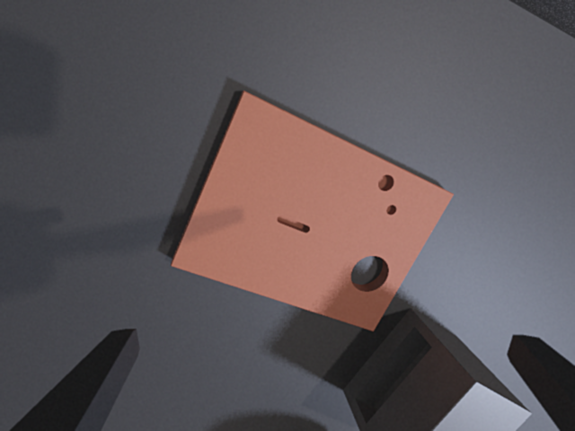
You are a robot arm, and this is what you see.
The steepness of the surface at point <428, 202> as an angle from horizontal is 0 degrees.
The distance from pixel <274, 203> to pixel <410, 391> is 135 millimetres.
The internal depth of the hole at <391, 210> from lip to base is 4 millimetres.
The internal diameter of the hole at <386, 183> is 10 millimetres.
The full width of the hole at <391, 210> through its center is 6 millimetres.
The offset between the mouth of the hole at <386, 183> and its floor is 5 millimetres.
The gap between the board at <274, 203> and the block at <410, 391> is 19 millimetres.
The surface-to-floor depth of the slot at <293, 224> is 6 millimetres.
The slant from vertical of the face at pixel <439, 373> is 0 degrees.
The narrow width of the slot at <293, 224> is 5 millimetres.
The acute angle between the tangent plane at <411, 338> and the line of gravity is 89 degrees.
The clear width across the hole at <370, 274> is 24 millimetres.
